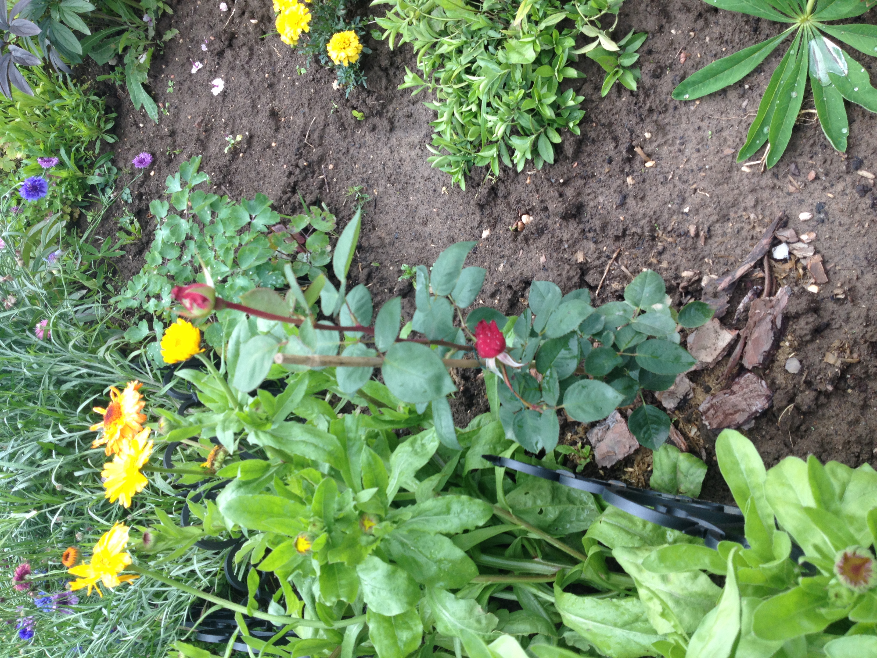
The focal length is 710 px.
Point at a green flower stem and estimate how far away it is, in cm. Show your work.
Location: (244, 608)
Edge pixels: (126, 568), (361, 622)
Apparent span = √((361 - 126)² + (622 - 568)²) = 241 px
Actual span ≈ 18.9 cm
Distance = focal length × actual span / apparent span = 710 × 18.9 / 241 = 55.7 cm
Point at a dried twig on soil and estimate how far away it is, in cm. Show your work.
Location: (730, 279)
Edge pixels: (710, 305), (785, 212)
Apparent span = √((785 - 710)² + (305 - 212)²) = 119 px
Actual span ≈ 10.9 cm
Distance = focal length × actual span / apparent span = 710 × 10.9 / 119 = 65.0 cm
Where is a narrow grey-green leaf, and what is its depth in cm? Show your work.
Location: (787, 106)
Edge pixels: (768, 168), (807, 38)
Apparent span = √((807 - 768)² + (168 - 38)²) = 136 px
Actual span ≈ 12.0 cm
Distance = focal length × actual span / apparent span = 710 × 12.0 / 136 = 62.6 cm
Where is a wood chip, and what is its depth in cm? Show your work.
Location: (737, 403)
Edge pixels: (703, 420), (766, 387)
Apparent span = √((766 - 703)² + (420 - 387)²) = 71 px
Actual span ≈ 6.3 cm
Distance = focal length × actual span / apparent span = 710 × 6.3 / 71 = 63.0 cm
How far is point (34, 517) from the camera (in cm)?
86.4
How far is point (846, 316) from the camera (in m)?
0.612
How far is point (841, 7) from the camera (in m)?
0.603
